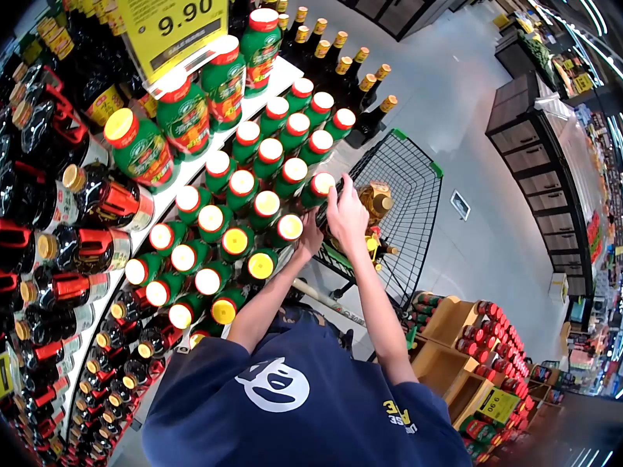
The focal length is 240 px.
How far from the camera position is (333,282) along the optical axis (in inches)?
64.25

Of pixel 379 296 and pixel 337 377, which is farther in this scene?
pixel 379 296

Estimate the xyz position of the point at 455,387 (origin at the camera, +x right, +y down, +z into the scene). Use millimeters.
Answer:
(742, 807, 889)

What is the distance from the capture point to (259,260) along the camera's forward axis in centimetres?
47.7

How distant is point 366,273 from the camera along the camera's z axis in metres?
0.448

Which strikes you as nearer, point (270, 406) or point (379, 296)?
point (270, 406)

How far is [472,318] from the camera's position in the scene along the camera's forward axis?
3.810 feet

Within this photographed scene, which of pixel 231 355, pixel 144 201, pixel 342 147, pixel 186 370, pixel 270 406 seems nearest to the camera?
pixel 270 406

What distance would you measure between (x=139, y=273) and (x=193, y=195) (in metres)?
0.203

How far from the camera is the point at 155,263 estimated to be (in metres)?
0.465

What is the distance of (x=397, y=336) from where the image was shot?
1.333 ft

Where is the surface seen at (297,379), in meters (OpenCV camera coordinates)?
(-0.019, 0.183, 0.262)

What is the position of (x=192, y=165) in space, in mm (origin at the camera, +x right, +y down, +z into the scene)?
(-261, -149, 467)

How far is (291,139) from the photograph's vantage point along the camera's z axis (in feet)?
1.843

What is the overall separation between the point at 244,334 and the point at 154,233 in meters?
0.272

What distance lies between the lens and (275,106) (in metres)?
0.509

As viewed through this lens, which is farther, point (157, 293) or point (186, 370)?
point (157, 293)

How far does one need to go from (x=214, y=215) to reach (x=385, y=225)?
3.443 ft

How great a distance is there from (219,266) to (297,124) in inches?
14.43

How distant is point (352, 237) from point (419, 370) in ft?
4.049

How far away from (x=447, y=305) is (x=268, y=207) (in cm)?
148.7

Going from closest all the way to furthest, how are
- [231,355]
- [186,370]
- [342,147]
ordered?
[186,370] < [231,355] < [342,147]

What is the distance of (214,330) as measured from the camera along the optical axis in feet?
1.569
